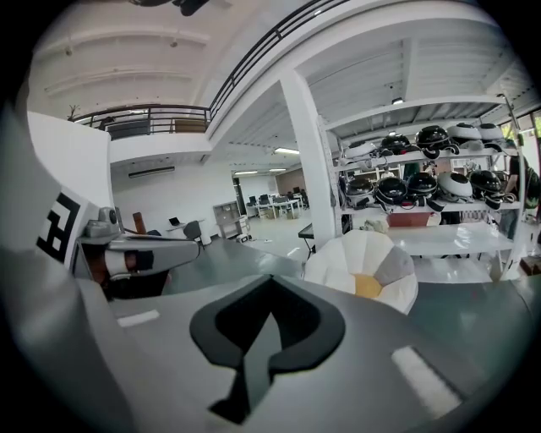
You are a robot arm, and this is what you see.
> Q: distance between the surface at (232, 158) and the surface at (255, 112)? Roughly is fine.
9 feet
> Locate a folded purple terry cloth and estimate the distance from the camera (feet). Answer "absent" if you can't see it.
absent
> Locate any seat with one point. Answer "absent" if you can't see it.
(356, 259)
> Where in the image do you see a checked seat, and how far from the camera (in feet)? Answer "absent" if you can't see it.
absent
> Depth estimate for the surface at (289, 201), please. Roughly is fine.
18 feet
